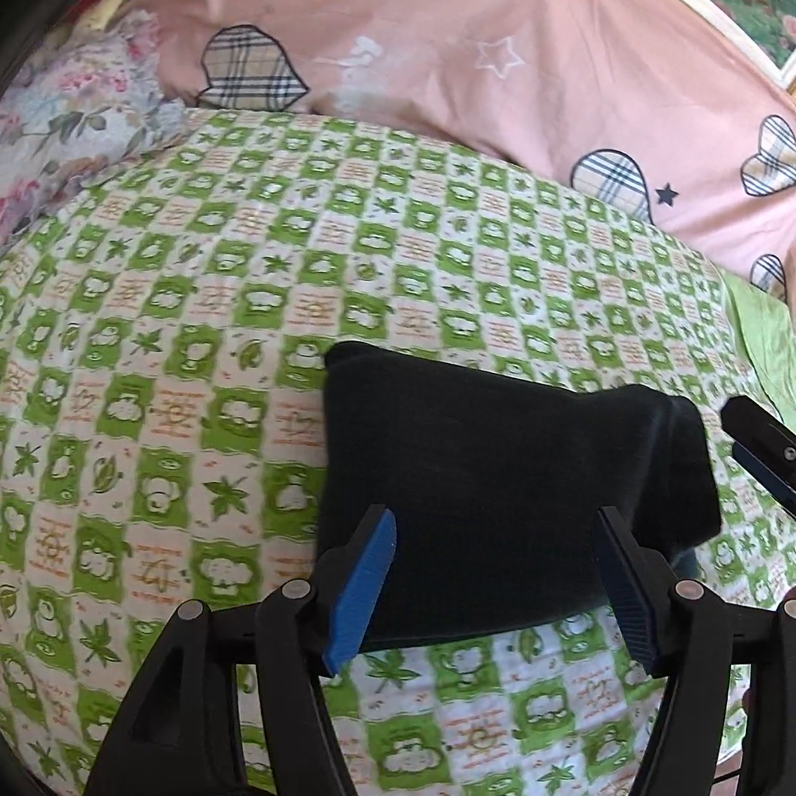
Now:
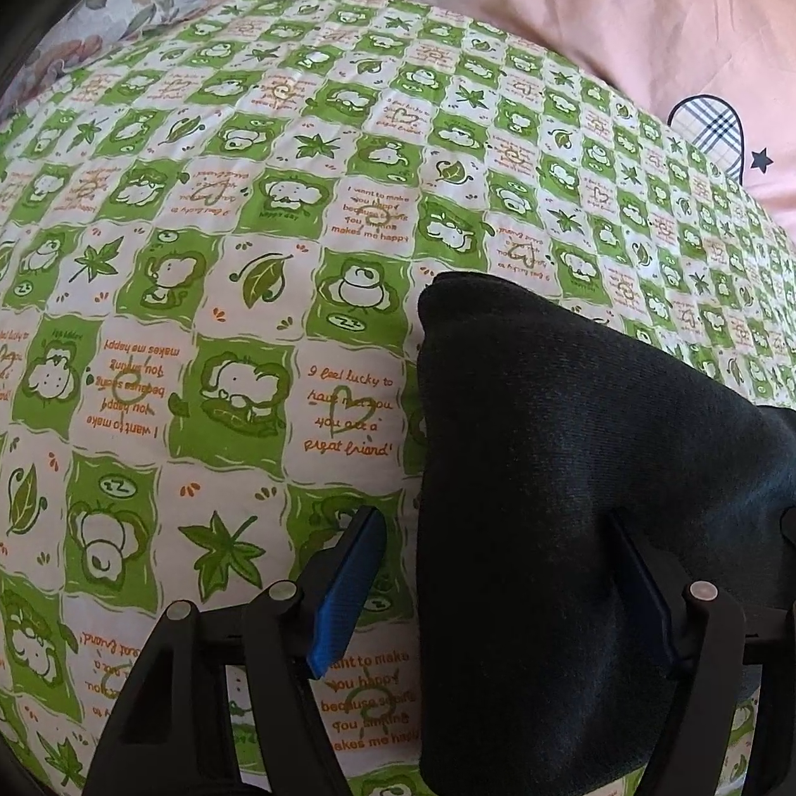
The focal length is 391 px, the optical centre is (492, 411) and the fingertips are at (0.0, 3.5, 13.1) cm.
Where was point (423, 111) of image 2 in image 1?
[349, 224]
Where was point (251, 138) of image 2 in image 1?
[234, 260]
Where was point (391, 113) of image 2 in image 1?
[325, 230]
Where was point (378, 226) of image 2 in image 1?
[317, 317]
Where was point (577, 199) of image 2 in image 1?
[469, 272]
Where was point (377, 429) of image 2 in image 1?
[314, 433]
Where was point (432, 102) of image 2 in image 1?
[356, 216]
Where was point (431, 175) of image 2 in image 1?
[352, 276]
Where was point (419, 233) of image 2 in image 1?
[342, 319]
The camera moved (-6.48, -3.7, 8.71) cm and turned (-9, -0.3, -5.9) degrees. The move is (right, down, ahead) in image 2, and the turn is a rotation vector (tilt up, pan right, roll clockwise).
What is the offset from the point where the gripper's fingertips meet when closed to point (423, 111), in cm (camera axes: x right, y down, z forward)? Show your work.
Match in image 1: (349, 224)
Lens distortion: too large to triangulate
Depth ≈ 19.4 cm
Right of the camera ≈ -4.4 cm
Down from the camera ≈ -19.3 cm
Offset = (right, down, depth) - fingertips = (-4.4, -19.3, 19.4) - (0.0, 3.5, 13.1) = (-4.4, -22.8, 6.3) cm
Between the fingers? no
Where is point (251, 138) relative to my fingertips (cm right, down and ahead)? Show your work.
Match in image 1: (234, 260)
Lens distortion: too large to triangulate
Depth ≈ 13.4 cm
Right of the camera ≈ -12.3 cm
Down from the camera ≈ -13.9 cm
Offset = (right, down, depth) - fingertips = (-12.3, -13.9, 13.4) - (0.0, 3.5, 13.1) = (-12.3, -17.4, 0.3) cm
Between the fingers? no
